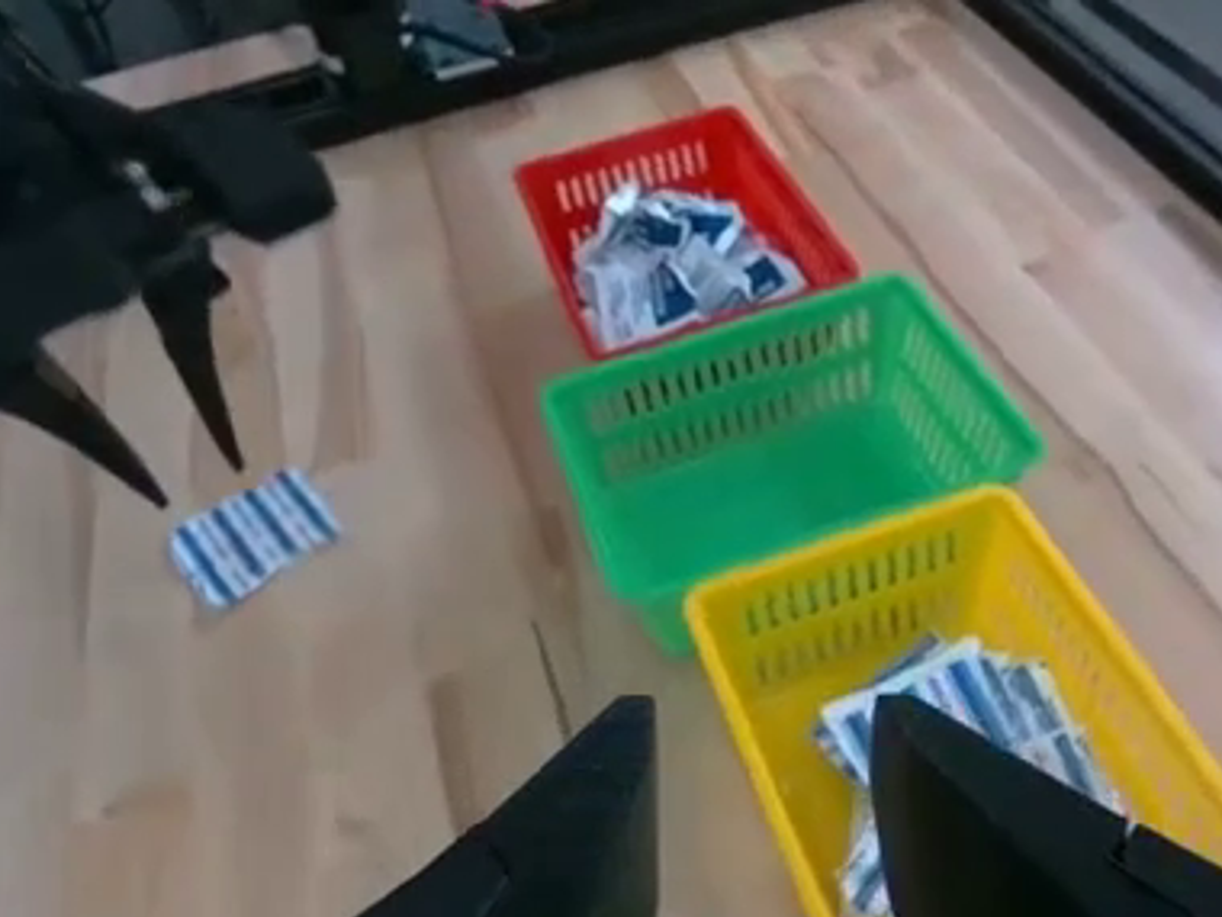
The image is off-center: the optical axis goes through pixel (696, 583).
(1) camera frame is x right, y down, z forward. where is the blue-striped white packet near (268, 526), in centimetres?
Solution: (-17.9, -2.0, 44.4)
